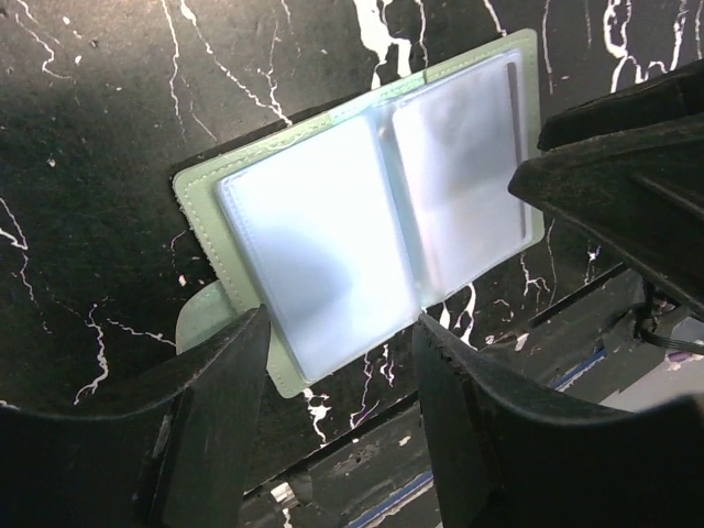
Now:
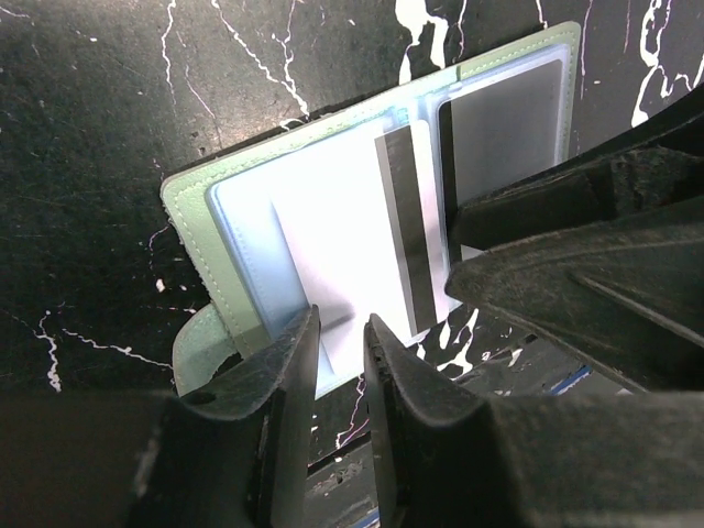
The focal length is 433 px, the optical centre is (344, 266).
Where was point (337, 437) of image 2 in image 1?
[350, 417]
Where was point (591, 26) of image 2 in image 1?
[550, 29]
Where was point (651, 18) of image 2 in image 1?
[612, 14]
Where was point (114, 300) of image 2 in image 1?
[146, 294]
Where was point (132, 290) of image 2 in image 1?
[160, 285]
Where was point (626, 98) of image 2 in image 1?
[599, 88]
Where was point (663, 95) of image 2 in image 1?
[639, 82]
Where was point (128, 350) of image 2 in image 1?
[159, 336]
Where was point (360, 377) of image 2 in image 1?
[365, 360]
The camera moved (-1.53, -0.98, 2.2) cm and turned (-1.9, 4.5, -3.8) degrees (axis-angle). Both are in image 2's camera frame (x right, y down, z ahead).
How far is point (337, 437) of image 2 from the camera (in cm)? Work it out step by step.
In image 1: (350, 417)
Lens distortion: small
Without the rotation = (350, 417) rotated by (1.9, -4.5, 3.8) degrees = (307, 400)
Parallax in y = 400 − 437 = -37 px
Pixels from centre = 400 − 266 = 134 px
Depth = (focal length × move down − pixels from centre × move ahead) ÷ parallax = (433 × (-0.98) − 134 × 2.2) ÷ (-37) = (-424.34 − 294.8) ÷ (-37) = -719.14 ÷ (-37) = 19.4 cm
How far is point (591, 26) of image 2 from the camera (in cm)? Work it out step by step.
In image 1: (550, 29)
Lens distortion: small
Without the rotation = (550, 29) rotated by (1.9, -4.5, 3.8) degrees = (528, 32)
Parallax in x = 528 − 591 = -63 px
Pixels from centre = 528 − 344 = 184 px
Depth = (focal length × move right − pixels from centre × move ahead) ÷ parallax = (433 × (-1.53) − 184 × 2.2) ÷ (-63) = (-662.49 − 404.8) ÷ (-63) = -1067.29 ÷ (-63) = 16.9 cm
